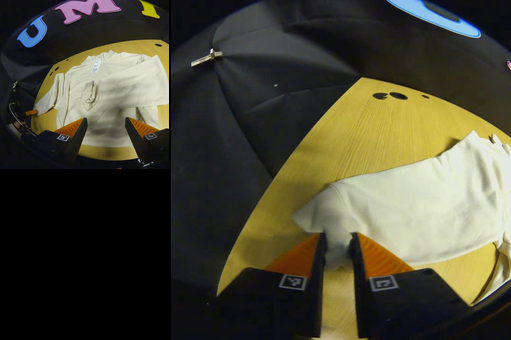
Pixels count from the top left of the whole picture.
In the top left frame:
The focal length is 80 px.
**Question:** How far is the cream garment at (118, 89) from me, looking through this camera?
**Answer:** Roughly 0.222 meters

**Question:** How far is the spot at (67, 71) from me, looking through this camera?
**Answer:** Roughly 0.467 meters

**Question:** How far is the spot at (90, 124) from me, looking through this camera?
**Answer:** Roughly 0.200 meters

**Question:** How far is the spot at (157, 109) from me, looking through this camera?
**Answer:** Roughly 0.119 meters

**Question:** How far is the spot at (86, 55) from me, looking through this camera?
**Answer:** Roughly 0.525 meters

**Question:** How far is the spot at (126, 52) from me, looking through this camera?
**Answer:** Roughly 0.348 meters

